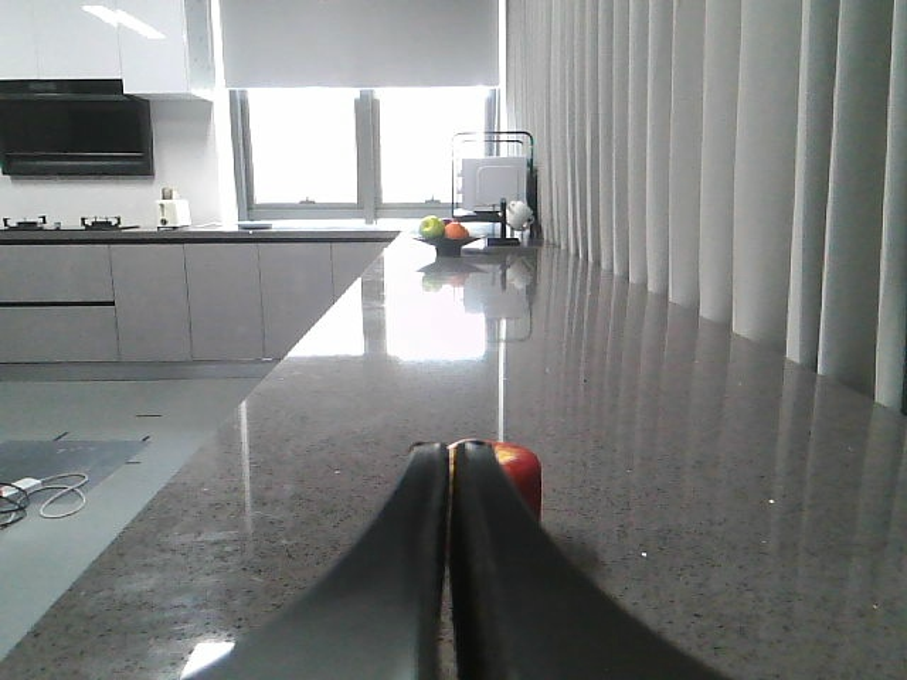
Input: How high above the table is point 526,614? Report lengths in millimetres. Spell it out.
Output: One hundred seventy-four millimetres.
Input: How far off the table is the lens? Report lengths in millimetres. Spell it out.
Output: Two hundred sixteen millimetres.
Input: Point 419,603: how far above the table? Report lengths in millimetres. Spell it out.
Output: One hundred seventy-four millimetres.
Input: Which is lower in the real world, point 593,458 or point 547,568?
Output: Point 593,458.
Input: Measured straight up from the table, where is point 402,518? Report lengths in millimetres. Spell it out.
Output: One hundred seventy-four millimetres.
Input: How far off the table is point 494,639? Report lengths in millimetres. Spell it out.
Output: One hundred seventy-four millimetres.
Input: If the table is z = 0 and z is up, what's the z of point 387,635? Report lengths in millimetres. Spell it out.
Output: One hundred seventy-five millimetres.
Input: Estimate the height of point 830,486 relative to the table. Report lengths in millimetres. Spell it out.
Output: Zero millimetres.
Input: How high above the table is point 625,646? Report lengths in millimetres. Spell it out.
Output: One hundred seventy-four millimetres.
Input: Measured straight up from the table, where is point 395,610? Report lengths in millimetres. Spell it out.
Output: One hundred seventy-five millimetres.
